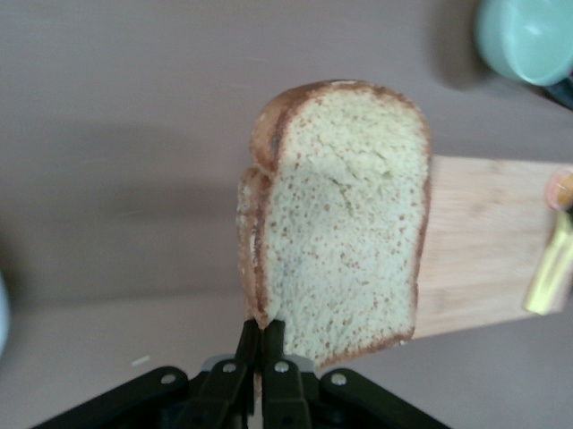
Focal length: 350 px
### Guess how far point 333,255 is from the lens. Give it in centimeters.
approx. 15.4 cm

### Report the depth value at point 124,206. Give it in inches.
approx. 11.5 in

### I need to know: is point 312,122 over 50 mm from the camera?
yes

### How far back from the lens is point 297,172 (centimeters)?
approx. 13.5 cm

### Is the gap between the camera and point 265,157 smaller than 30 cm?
yes

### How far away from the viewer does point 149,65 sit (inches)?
approx. 10.6 in

